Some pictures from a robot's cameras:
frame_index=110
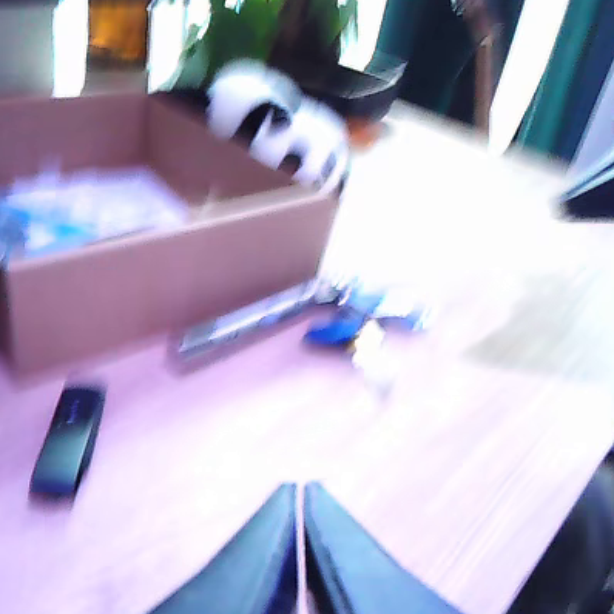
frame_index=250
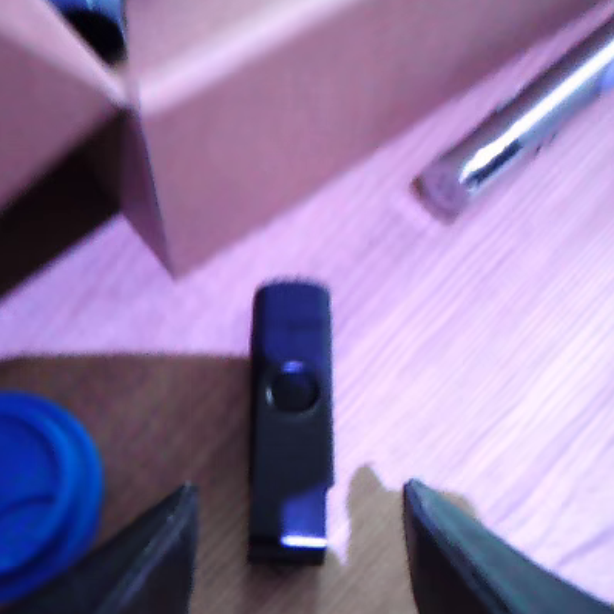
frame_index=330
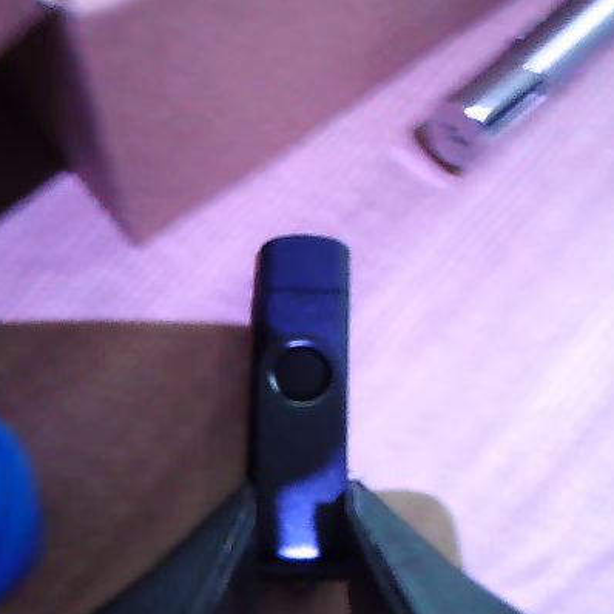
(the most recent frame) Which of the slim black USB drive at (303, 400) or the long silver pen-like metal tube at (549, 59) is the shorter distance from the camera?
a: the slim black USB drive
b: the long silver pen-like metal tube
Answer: a
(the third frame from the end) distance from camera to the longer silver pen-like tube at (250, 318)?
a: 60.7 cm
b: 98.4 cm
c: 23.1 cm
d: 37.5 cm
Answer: d
